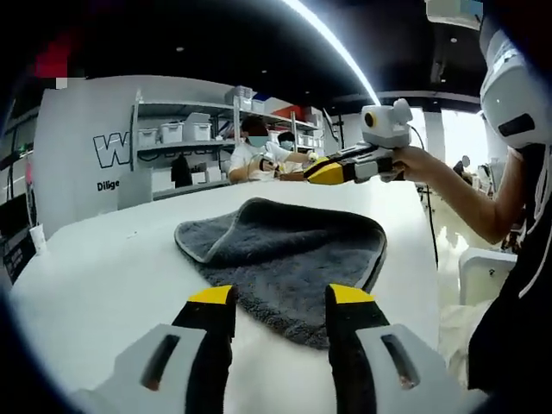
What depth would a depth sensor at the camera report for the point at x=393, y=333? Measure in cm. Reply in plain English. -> The camera is 4.8 cm from the point at x=393, y=333.
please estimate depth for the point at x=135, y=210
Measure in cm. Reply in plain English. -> Maybe 70.0 cm.
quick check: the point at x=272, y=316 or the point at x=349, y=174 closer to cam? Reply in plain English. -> Should be the point at x=272, y=316.
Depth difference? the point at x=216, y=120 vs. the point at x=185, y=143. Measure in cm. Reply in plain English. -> I'd say 106.2 cm.
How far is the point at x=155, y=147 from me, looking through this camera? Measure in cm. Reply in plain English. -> Somewhere near 181.6 cm.
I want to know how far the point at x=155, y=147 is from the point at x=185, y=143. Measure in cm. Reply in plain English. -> It's about 41.8 cm.
